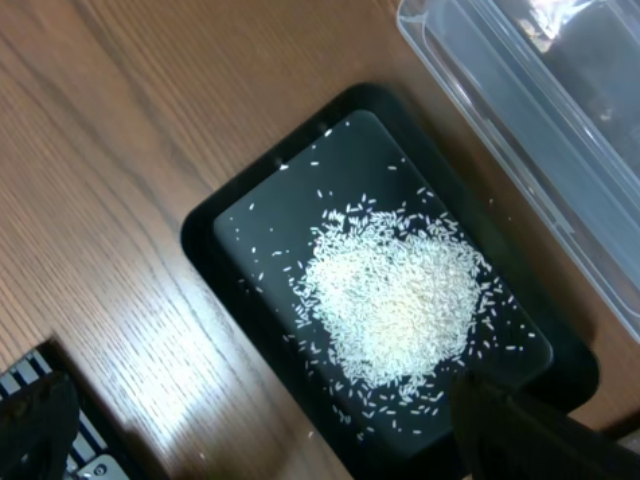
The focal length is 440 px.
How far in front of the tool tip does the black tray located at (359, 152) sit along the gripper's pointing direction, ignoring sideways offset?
267 millimetres
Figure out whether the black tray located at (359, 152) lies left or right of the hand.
Right
